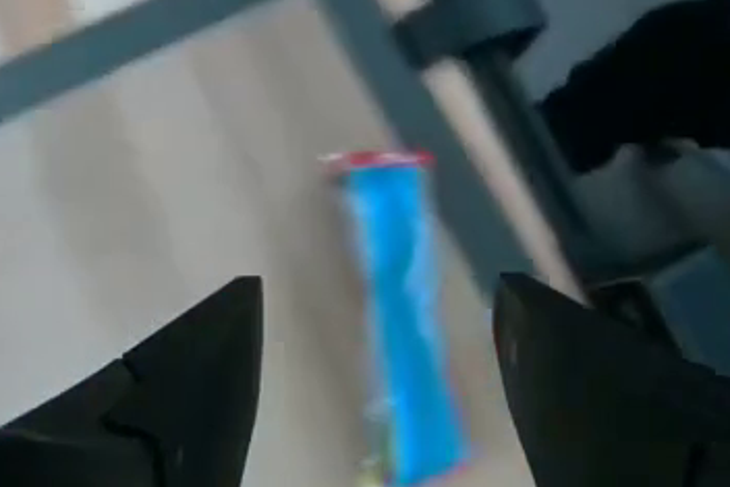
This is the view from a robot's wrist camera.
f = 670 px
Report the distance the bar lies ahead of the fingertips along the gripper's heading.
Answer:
Looks like 4.6 inches.
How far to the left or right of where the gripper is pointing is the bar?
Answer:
Should be 0.7 inches right.
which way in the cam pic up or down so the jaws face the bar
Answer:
Nudge it down.
